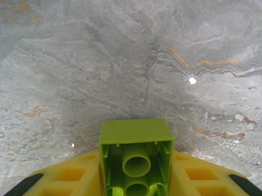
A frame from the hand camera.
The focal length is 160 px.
Input: distance from camera to the lime brick located at column 135, row 132, in centimeters? Roughly is fine.
Output: 7 cm
Input: What depth would a depth sensor at the camera report for the spot at pixel column 110, row 135, in centimeters? Roughly is fine.
Output: 7 cm
Input: What's the range from the camera to the spot at pixel column 182, row 173, in centimeters? Roughly is fine.
Output: 6 cm
Input: What distance is the spot at pixel column 48, row 96 from the camera at, in centimeters? Roughly is fine.
Output: 8 cm
Input: What's the depth to the spot at pixel column 55, row 139, in centimeters? Roughly is fine.
Output: 9 cm
